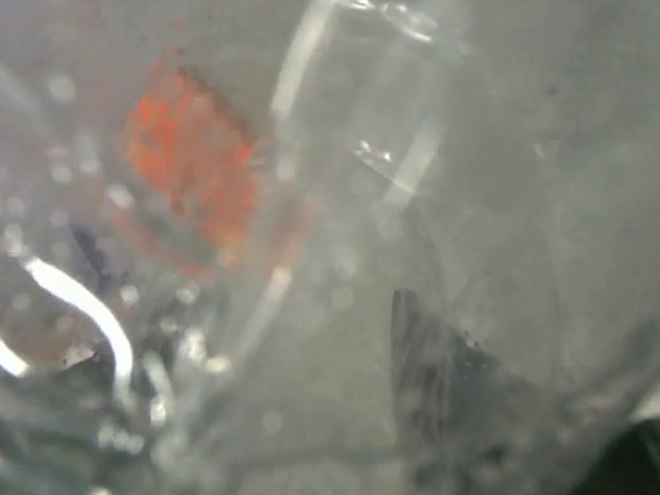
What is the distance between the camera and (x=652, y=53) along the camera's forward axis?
0.936ft

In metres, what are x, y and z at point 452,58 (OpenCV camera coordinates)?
(0.062, -0.096, 0.307)

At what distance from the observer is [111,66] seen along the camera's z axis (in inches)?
11.87

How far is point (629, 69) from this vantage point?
0.29 m

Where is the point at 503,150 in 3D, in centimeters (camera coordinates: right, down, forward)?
(8.3, -4.7, 29.0)

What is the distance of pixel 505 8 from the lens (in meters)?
0.31

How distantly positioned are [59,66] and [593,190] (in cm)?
26.7

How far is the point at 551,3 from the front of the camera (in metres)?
0.31

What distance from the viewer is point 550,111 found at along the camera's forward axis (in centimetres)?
29.3

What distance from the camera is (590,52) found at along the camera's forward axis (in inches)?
11.54

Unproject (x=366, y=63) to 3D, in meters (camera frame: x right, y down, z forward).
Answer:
(0.018, -0.092, 0.303)

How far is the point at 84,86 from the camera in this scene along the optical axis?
29.8 centimetres

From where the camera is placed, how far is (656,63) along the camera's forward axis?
283 millimetres

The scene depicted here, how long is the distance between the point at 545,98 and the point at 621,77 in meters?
0.04
